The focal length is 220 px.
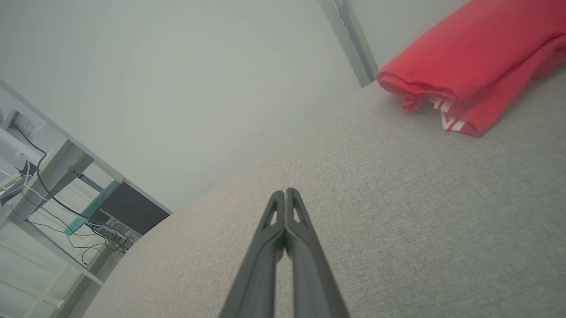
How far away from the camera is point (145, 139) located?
79.4 centimetres

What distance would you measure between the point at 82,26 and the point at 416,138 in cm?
90.1

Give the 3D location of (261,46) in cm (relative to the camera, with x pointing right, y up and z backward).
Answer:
(-6.4, 38.8, -63.9)

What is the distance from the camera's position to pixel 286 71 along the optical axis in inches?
26.53

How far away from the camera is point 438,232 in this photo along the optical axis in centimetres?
16.2

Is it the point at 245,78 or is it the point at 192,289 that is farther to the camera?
the point at 245,78

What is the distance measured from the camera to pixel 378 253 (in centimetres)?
17.9

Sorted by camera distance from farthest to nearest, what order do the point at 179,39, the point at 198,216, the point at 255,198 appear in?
the point at 179,39 → the point at 198,216 → the point at 255,198

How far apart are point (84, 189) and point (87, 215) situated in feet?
3.626

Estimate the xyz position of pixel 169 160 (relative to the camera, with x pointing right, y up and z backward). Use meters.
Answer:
(-0.439, 0.066, -0.840)

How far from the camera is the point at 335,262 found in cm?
19.7

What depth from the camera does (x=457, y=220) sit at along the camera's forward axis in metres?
0.159

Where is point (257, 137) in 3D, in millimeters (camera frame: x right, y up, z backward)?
(-93, 145, -786)

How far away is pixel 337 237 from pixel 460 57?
226 millimetres

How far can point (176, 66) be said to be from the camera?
66.6 centimetres

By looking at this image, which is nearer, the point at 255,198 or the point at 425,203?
the point at 425,203

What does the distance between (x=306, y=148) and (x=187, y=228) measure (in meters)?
0.300

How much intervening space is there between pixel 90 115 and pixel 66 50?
209mm

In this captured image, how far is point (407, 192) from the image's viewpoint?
200mm

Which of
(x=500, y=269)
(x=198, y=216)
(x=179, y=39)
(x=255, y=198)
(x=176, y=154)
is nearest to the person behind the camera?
(x=500, y=269)

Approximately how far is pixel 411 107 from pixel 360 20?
0.499 metres

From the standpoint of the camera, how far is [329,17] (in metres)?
0.600

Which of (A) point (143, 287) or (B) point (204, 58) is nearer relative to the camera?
(A) point (143, 287)
